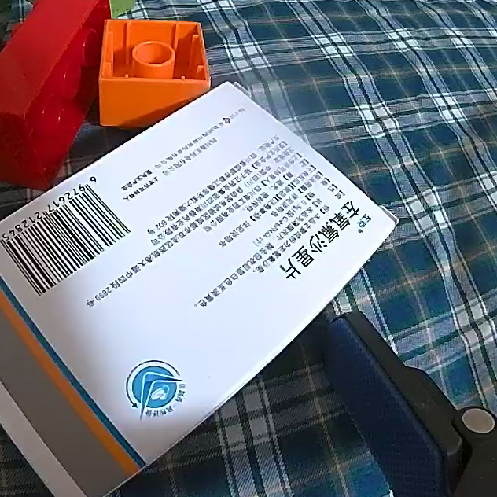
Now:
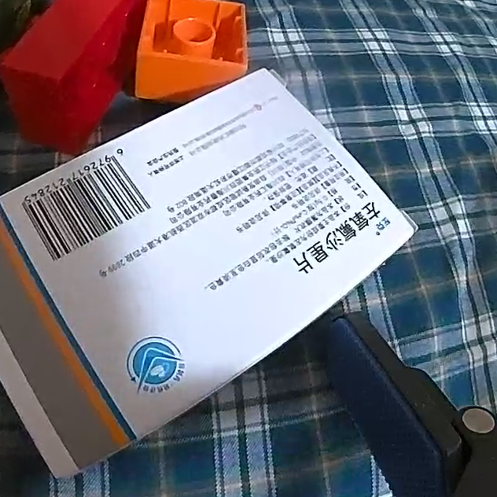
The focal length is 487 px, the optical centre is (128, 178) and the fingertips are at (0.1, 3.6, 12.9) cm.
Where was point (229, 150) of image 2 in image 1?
[203, 166]
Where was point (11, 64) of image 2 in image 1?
out of view
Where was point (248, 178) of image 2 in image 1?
[224, 191]
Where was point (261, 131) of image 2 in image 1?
[232, 144]
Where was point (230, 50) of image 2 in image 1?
[191, 69]
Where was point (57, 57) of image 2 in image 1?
[18, 93]
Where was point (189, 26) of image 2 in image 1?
[147, 49]
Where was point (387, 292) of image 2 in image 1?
[375, 289]
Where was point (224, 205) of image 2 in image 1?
[204, 221]
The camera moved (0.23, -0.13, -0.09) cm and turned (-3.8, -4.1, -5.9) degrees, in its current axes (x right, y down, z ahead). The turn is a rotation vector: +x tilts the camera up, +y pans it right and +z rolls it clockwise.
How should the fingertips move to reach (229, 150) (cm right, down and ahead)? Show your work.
Same point in image 1: (203, 166)
Lens distortion: too large to triangulate
Depth by eye ≈ 11.8 cm
Right of the camera = (x - centre x) × depth / focal length = (229 - 128) × 11.8 / 487 = 2.4 cm
Down from the camera = (y - centre y) × depth / focal length = (150 - 178) × 11.8 / 487 = -0.7 cm
From the fingertips = (right, down, depth) - fingertips = (2.4, -0.7, 11.8) - (0.1, 3.6, 12.9) = (2.3, -4.3, -1.1) cm
Between the fingers? no
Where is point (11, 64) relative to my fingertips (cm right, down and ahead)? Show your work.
Same point in image 1: out of view, so can't triangulate
Depth by eye ≈ 12.2 cm
Right of the camera ≈ -3.1 cm
Down from the camera ≈ -3.0 cm
From the fingertips = (right, down, depth) - fingertips = (-3.1, -3.0, 12.2) - (0.1, 3.6, 12.9) = (-3.2, -6.6, -0.7) cm
Between the fingers? no
